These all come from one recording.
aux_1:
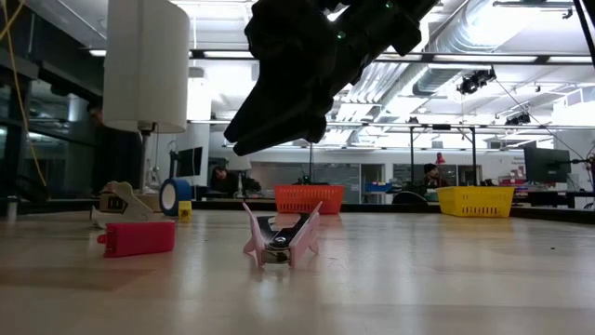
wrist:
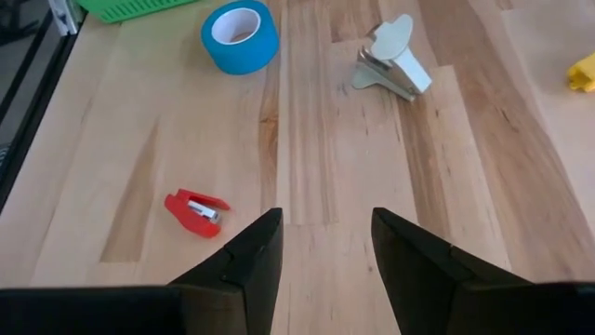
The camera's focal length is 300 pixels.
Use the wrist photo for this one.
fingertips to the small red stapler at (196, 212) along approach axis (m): 0.074
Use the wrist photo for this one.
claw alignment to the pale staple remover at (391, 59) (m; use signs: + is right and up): 0.045, 0.053
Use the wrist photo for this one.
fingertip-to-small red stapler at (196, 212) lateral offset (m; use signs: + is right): -0.079
